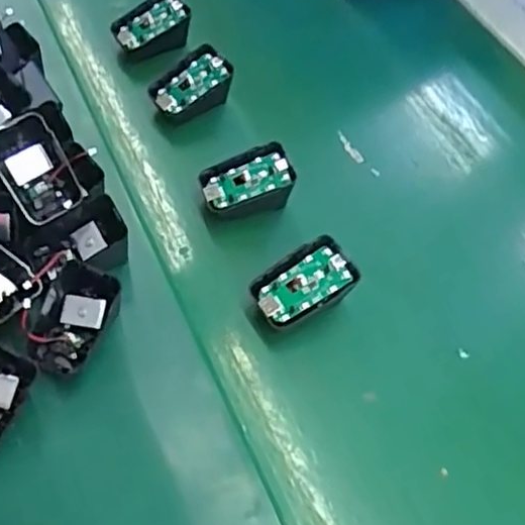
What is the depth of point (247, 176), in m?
0.49
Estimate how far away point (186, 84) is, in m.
0.54
